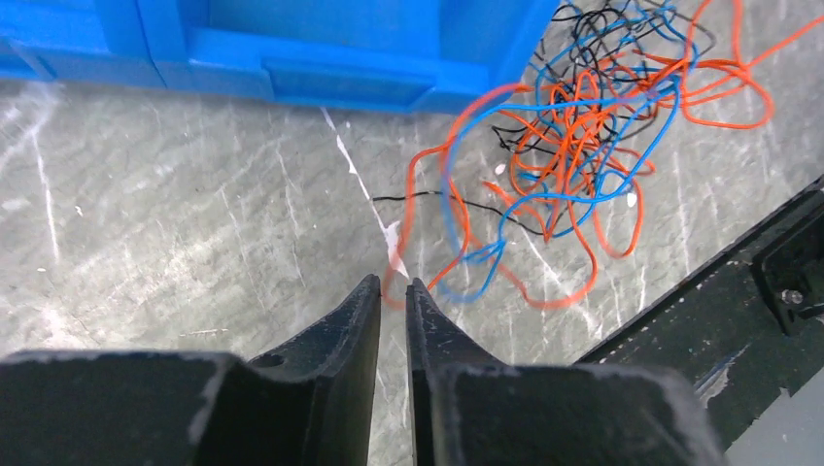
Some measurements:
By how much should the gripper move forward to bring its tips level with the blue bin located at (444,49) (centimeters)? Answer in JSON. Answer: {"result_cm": 15.7}
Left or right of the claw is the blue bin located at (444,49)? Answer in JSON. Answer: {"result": "right"}
